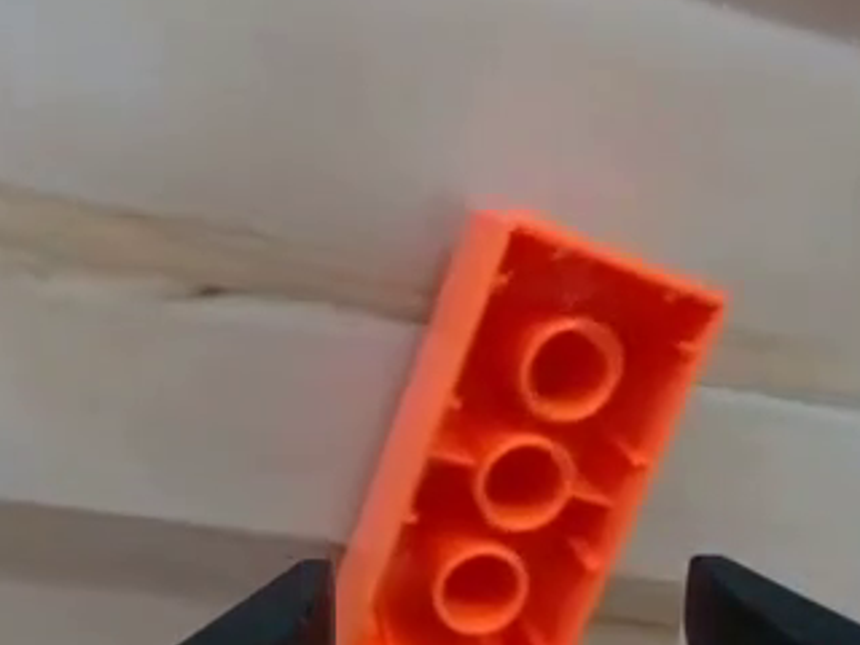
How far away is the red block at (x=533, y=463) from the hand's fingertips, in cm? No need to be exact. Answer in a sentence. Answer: Measured from the fingertips, the red block at (x=533, y=463) is 2 centimeters away.
